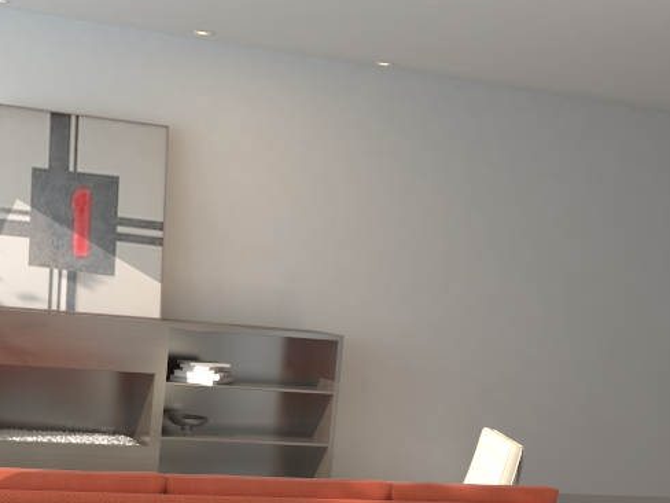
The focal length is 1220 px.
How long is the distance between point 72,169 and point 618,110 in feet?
14.8

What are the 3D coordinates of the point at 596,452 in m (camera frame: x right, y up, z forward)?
(2.12, -1.64, 10.03)

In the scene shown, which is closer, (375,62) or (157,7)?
(157,7)

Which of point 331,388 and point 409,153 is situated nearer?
point 331,388

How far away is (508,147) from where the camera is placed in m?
9.67

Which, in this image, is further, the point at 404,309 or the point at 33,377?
the point at 404,309

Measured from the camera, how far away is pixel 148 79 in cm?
851

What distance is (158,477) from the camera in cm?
366

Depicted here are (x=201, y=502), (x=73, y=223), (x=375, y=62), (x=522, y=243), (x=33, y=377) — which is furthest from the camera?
(x=522, y=243)

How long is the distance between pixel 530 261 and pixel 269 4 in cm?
340

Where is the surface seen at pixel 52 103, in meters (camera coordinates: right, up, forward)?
(-1.92, 1.01, 8.24)

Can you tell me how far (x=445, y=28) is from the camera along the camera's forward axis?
305 inches

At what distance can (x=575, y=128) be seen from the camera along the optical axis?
9.91 m

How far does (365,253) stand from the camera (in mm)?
9192

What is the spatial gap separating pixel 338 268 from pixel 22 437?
9.04ft

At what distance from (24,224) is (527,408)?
4.27 m

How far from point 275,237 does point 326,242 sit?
0.41 metres

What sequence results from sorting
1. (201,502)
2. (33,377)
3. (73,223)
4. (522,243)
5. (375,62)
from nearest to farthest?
(201,502) < (33,377) < (73,223) < (375,62) < (522,243)

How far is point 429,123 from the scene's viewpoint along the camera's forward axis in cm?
939

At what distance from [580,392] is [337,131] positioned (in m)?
2.95

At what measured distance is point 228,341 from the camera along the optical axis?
860 centimetres

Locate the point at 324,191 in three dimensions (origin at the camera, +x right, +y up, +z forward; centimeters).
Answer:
(-8, 44, 905)

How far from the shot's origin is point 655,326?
1024cm
